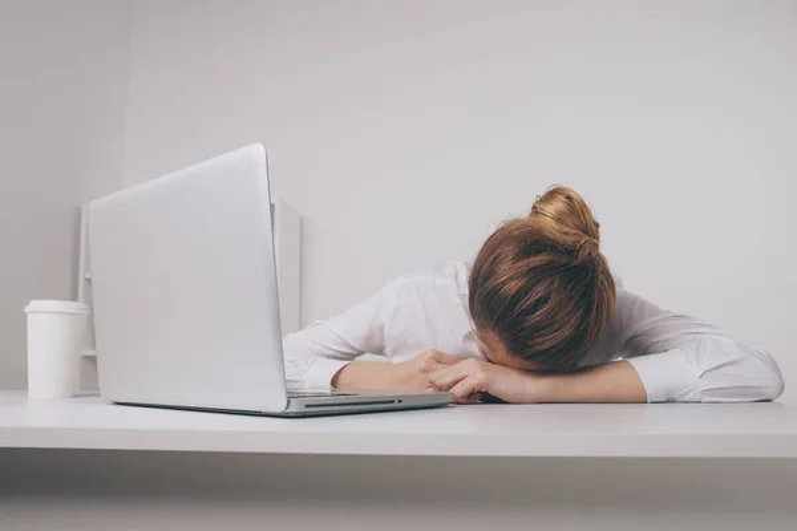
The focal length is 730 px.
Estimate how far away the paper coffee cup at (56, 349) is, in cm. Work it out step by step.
Edges: (56, 299), (56, 398)
Real size ≈ 15.8 cm
Size in the image = 398 - 299 = 99 px
Distance = focal length · real size / size in the image = 730 · 15.8 / 99 = 116.5 cm
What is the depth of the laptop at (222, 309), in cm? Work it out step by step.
Edges: (98, 393), (451, 395)
Real size ≈ 37.1 cm
Size in the image = √((451 - 98)² + (395 - 393)²) = 353 px
Distance = focal length · real size / size in the image = 730 · 37.1 / 353 = 76.7 cm
